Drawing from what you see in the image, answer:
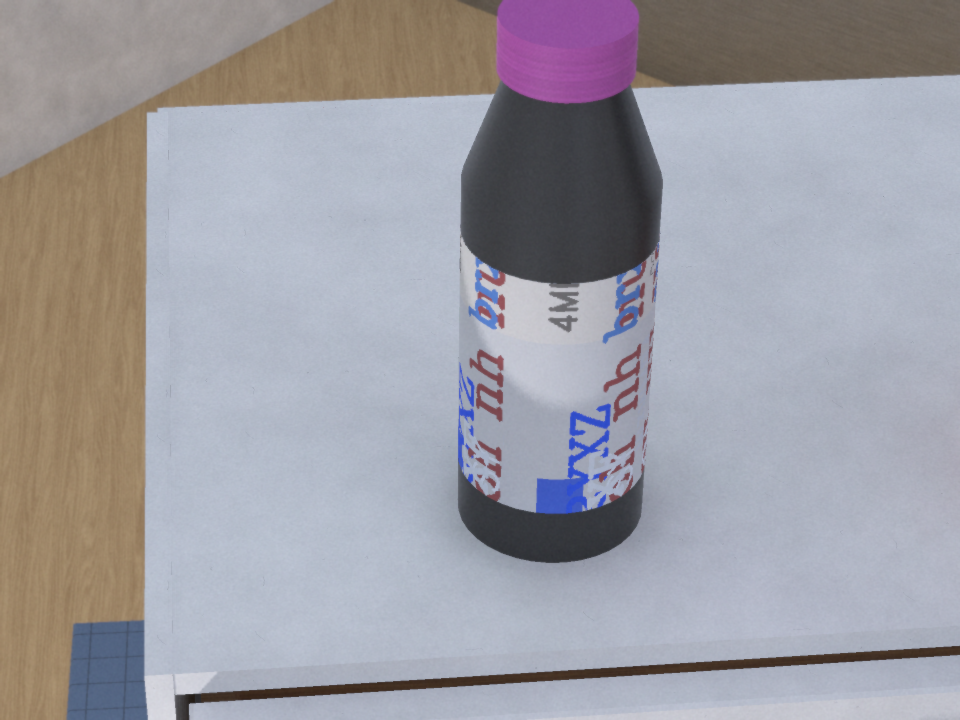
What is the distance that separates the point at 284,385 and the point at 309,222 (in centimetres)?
7.8

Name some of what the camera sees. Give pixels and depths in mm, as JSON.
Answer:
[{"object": "bottle", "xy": [558, 287], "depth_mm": 543}]

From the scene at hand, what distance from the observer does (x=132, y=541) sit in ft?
9.956

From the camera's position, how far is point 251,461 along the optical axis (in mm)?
619

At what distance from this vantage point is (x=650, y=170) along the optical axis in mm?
544

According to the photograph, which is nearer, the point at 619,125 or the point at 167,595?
the point at 619,125

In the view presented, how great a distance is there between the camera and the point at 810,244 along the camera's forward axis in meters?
0.702

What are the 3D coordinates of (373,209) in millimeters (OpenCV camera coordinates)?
(-30, -43, 714)

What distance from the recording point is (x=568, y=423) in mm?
565

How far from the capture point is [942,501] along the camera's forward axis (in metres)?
0.610

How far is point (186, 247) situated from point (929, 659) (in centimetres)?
24.3

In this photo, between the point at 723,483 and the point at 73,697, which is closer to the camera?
the point at 723,483

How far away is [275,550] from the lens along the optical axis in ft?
1.940

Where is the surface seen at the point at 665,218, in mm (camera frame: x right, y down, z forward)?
(53, -40, 712)

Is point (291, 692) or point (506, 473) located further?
point (291, 692)

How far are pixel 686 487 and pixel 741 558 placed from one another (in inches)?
1.14

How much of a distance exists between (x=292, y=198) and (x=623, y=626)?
20.2 centimetres

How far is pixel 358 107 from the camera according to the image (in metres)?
0.761
